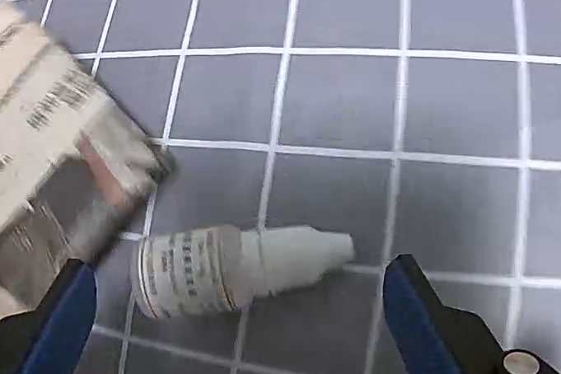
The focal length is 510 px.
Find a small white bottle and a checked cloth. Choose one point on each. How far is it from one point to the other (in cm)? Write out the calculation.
Small white bottle: pixel (230, 265), depth: about 13.0 cm
Checked cloth: pixel (485, 87), depth: about 13.9 cm
Difference across the image: about 9.0 cm
Depth difference = 13.9 - 13.0 = 0.9 cm
Distance = sqrt(difference across the image^2 + depth difference^2) = sqrt(9.0^2 + 0.9^2) = 9.0 cm
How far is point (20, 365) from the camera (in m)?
0.072
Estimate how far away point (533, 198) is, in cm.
12.5
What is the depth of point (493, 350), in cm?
7.7
